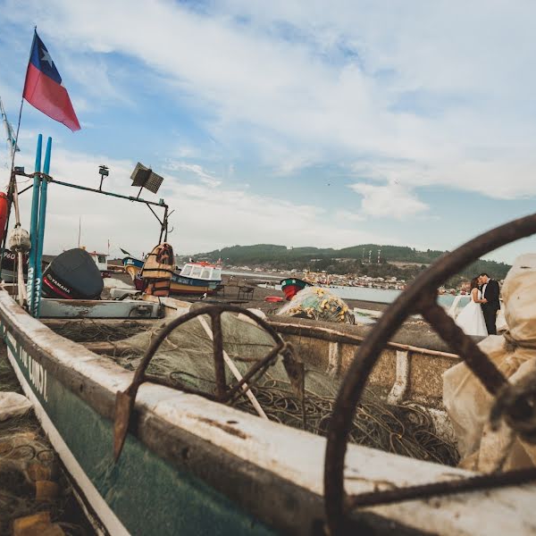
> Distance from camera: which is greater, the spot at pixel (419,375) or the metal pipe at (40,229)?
metal pipe at (40,229)
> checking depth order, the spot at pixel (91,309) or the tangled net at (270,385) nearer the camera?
tangled net at (270,385)
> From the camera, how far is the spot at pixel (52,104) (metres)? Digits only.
4.32
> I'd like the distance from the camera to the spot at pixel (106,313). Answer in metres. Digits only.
3.64
